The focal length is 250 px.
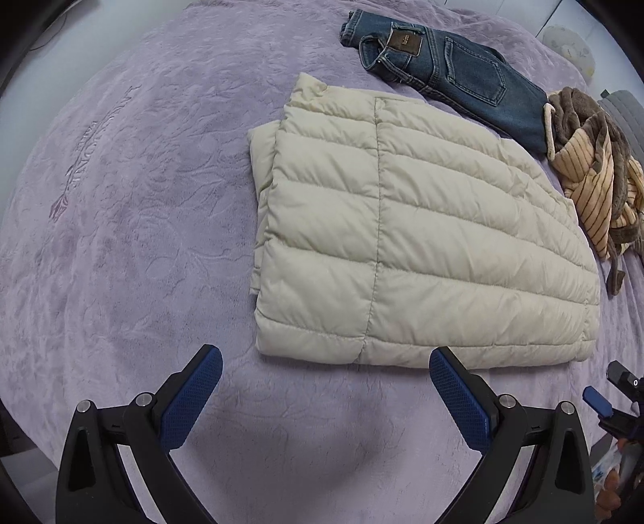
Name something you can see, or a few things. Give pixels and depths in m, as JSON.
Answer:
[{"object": "cream quilted puffer jacket", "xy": [418, 238], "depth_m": 0.161}, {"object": "purple bedspread", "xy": [133, 225], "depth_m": 0.187}]

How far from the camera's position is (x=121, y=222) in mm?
186

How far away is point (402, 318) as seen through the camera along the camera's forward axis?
0.518 feet

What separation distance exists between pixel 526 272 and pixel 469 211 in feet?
0.282

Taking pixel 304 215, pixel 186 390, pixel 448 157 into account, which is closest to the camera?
pixel 186 390

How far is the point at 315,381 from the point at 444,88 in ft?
1.385

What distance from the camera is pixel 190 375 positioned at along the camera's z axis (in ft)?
0.257

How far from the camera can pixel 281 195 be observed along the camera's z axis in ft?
0.507

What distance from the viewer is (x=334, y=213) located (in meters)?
0.157

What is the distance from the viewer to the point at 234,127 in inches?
8.81

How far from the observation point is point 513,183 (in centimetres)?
18.1

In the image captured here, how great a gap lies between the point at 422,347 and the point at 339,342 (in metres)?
0.060

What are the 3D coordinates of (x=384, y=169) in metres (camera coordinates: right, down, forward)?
(0.045, -0.077, 0.168)

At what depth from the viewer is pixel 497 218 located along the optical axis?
174 millimetres

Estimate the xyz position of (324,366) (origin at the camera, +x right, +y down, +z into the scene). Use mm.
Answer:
(0, 72, 185)

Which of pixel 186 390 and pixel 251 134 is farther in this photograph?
pixel 251 134

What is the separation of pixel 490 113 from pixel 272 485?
0.575 meters

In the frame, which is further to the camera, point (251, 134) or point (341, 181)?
point (251, 134)
